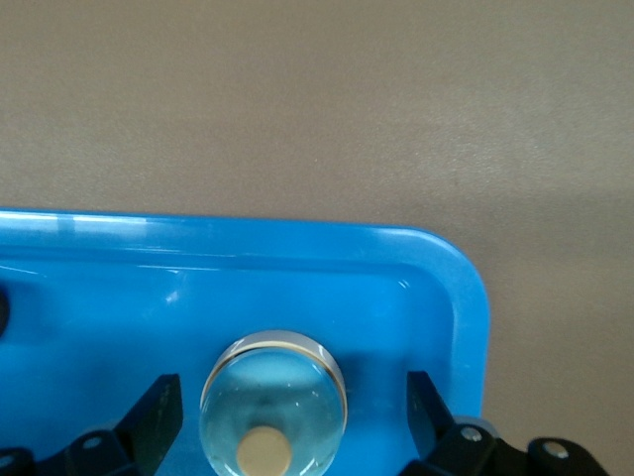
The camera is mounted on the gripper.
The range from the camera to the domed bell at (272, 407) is 14 centimeters.
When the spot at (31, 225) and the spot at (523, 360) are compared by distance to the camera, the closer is the spot at (31, 225).
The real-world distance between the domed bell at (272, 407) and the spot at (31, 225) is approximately 11 centimeters.
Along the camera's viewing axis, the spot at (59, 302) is 17 centimeters out.
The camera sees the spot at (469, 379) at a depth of 15 centimeters.
